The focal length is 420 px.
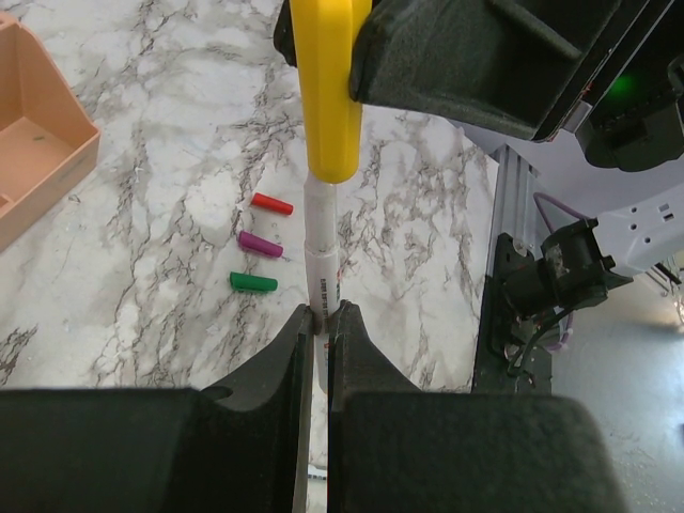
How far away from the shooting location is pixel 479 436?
0.108 ft

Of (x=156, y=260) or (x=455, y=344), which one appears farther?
(x=455, y=344)

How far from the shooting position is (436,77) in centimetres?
8.1

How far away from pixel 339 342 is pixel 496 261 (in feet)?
1.679

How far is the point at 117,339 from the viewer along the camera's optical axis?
0.294 meters

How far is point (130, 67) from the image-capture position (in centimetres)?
39.3

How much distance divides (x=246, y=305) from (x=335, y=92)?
0.308m

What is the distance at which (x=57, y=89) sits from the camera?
0.285 metres

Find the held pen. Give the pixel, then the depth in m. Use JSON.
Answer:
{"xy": [320, 257], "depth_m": 0.111}

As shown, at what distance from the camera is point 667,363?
731 mm

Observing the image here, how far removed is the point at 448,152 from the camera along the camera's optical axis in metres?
0.635

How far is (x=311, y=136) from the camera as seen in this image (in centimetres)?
7.7

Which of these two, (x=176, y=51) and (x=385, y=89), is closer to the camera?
(x=385, y=89)

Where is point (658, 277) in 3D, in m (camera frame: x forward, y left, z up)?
(0.872, -0.658, -0.032)

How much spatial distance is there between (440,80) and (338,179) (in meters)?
0.029

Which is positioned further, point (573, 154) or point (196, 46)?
point (573, 154)

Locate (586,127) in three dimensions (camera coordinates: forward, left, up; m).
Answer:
(0.223, -0.129, 0.072)

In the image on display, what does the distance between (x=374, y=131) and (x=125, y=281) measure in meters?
0.367

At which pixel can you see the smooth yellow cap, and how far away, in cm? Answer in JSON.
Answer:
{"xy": [326, 96], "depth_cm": 6.9}
